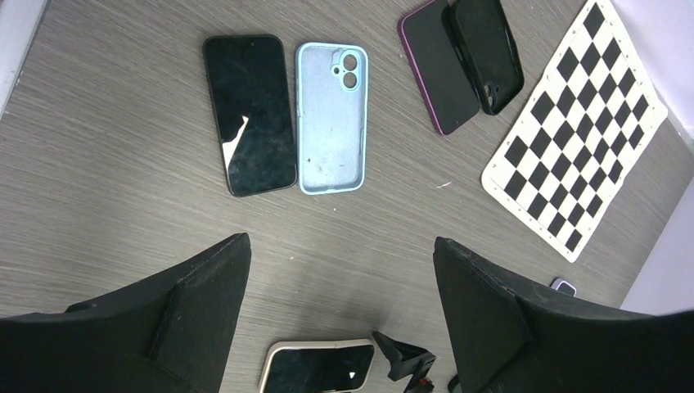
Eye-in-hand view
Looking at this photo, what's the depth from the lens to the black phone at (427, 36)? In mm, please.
Roughly 393 millimeters

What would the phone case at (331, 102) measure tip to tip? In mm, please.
Roughly 154 millimeters

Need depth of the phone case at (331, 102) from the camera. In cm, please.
Roughly 36.7 centimeters

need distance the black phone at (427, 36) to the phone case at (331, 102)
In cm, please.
Roughly 13.7 centimeters

